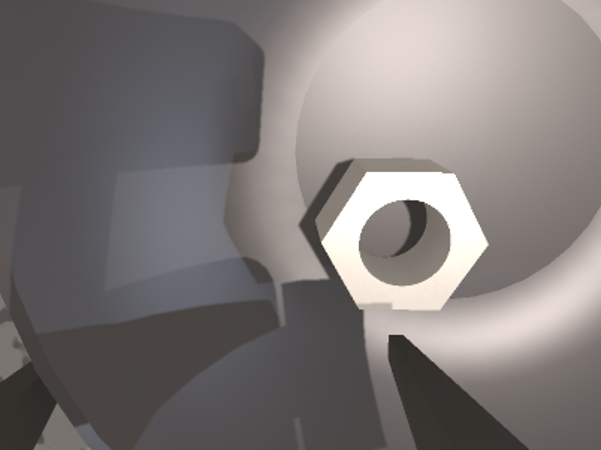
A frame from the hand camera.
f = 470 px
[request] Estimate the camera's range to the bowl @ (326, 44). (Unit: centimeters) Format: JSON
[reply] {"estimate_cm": 10.9}
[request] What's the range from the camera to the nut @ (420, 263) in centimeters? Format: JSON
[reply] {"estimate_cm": 11.7}
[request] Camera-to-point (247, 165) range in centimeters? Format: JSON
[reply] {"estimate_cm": 11.5}
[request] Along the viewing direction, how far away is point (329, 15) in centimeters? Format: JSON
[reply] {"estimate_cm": 10.6}
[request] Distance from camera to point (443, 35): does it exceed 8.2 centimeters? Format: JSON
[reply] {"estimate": true}
